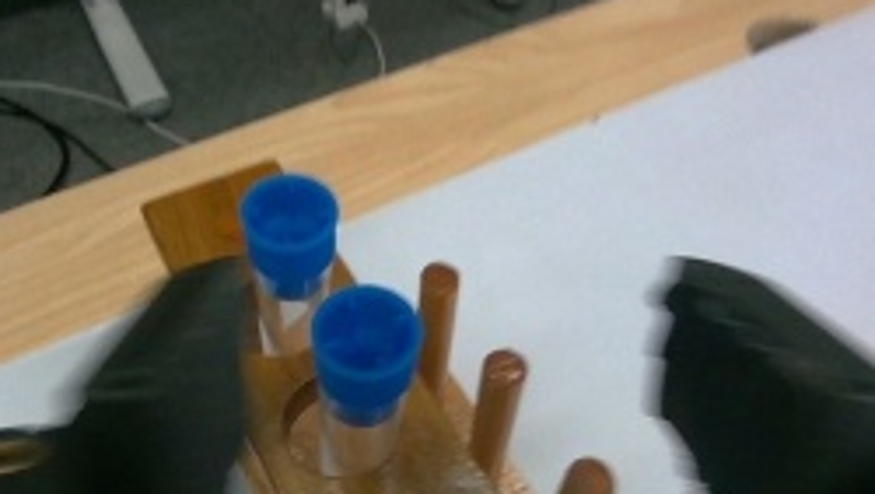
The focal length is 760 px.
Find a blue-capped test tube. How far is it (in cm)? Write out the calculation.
Pixel: (365, 324)
Edges: (320, 381), (411, 381)
Size in the image = 411 - 320 = 91 px
True size ≈ 1.3 cm
Distance from the camera = focal length · true size / size in the image = 760 · 1.3 / 91 = 10.9 cm
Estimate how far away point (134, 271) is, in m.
0.30
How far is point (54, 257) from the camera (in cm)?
31.1
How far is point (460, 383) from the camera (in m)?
0.25
